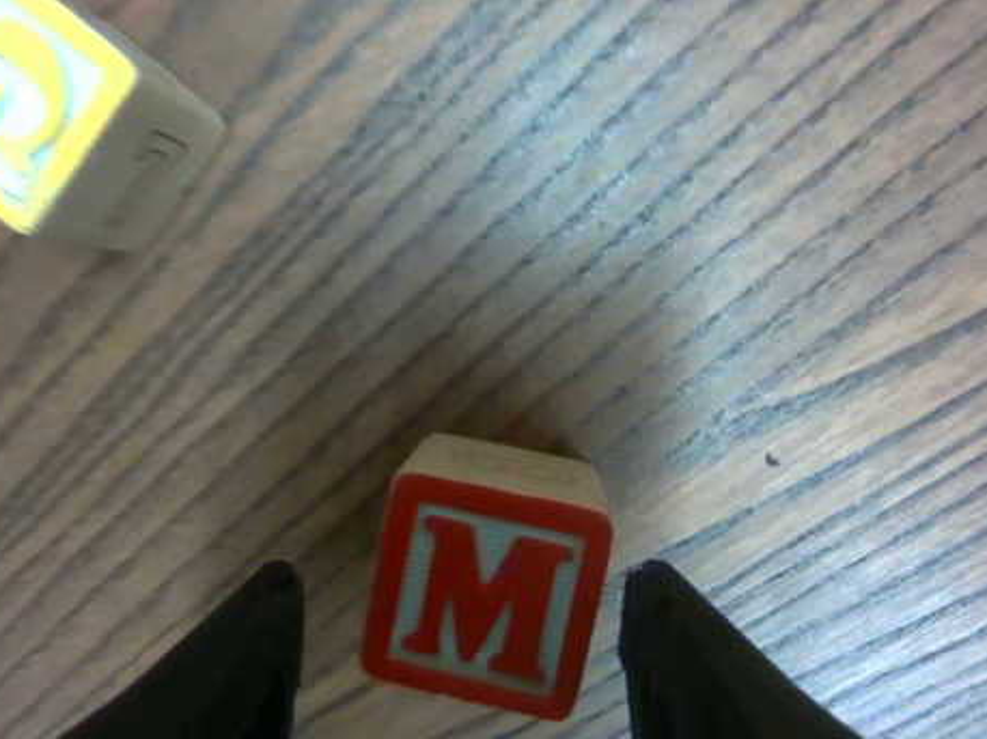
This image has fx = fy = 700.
Judging by the wrist camera, the tool tip reaches alignment with the yellow cube at pixel <29, 102> by moving up.
The forward distance from the fingertips along the tool axis to the yellow cube at pixel <29, 102> is 0.032 metres.
Measured left/right from the fingertips, the yellow cube at pixel <29, 102> sits 0.059 metres to the left.
